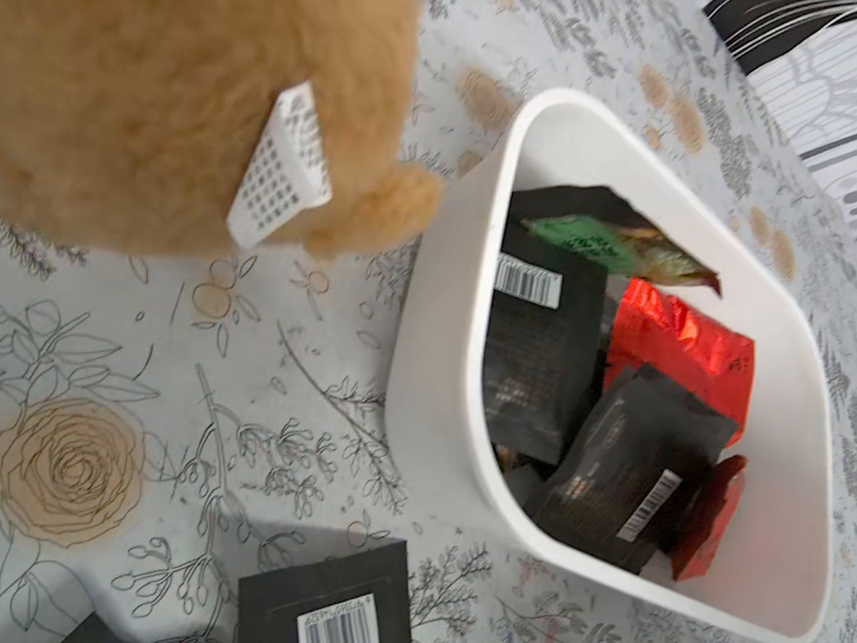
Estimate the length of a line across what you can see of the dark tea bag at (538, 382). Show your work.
Real span ~ 8.7 cm
Edges: (530, 457), (554, 245)
Apparent span = sqrt((554 - 530)**2 + (457 - 245)**2) = 213 px
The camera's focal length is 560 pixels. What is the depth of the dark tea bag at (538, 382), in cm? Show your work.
Depth = focal length * real span / apparent span = 560 * 8.7 / 213 = 22.9 cm
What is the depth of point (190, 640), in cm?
16.9
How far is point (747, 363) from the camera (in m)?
0.27
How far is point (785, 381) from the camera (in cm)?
30.3
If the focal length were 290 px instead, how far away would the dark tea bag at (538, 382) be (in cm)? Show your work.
Depth = focal length * real span / apparent span = 290 * 8.7 / 213 = 11.8 cm
